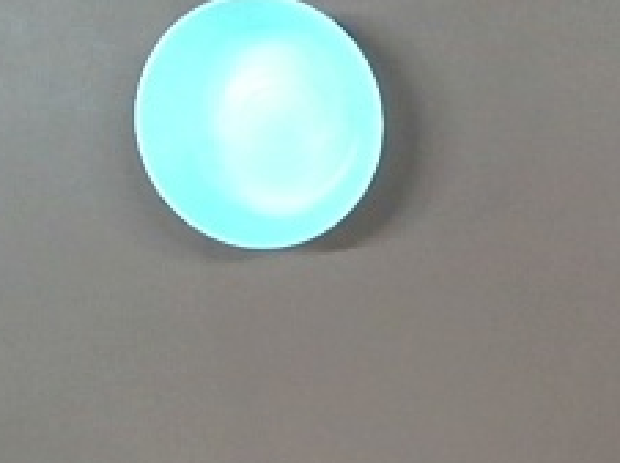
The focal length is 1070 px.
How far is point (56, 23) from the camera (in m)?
0.542
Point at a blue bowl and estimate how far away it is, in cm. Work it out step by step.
Position in the image: (259, 105)
Edge pixels: (135, 120), (382, 120)
Apparent size = 382 − 135 = 247 px
True size ≈ 12.0 cm
Depth = focal length × true size ÷ apparent size = 1070 × 12.0 ÷ 247 = 52.0 cm
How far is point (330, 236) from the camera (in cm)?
56.3
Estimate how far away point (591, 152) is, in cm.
54.9
